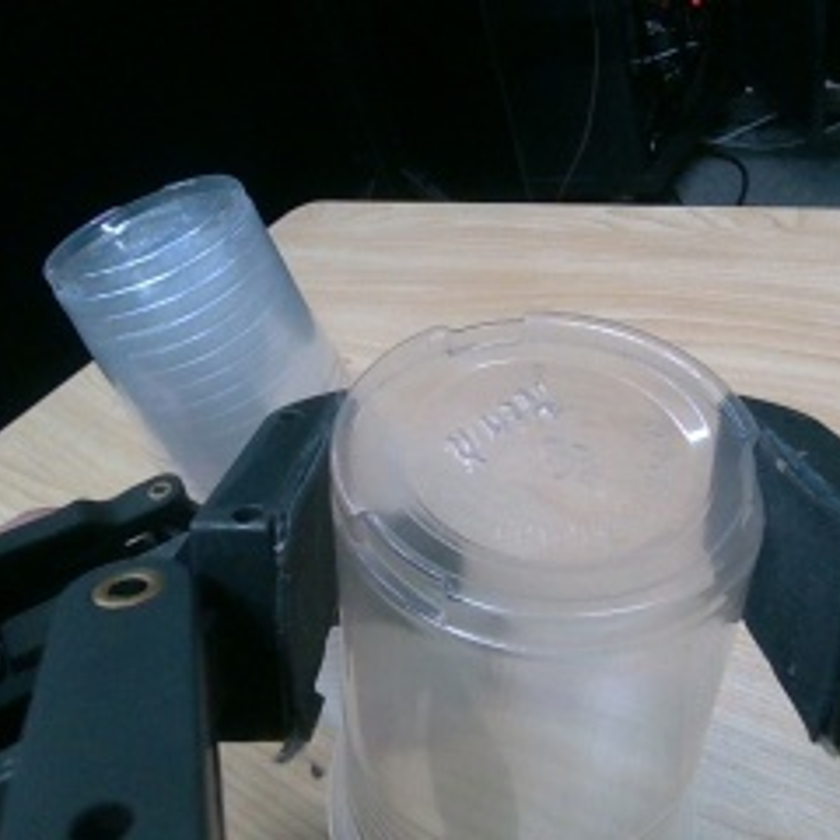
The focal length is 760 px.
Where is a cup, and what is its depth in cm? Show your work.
Location: (547, 505)
Edge pixels: (339, 576), (745, 580)
Size in the image = √((745 − 339)² + (580 − 576)²) = 406 px
Physical size ≈ 4.4 cm
Distance from the camera = focal length × physical size / size in the image = 760 × 4.4 / 406 = 8.2 cm
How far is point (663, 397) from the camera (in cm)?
9.5
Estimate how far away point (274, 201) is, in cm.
146.6
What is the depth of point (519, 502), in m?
0.09
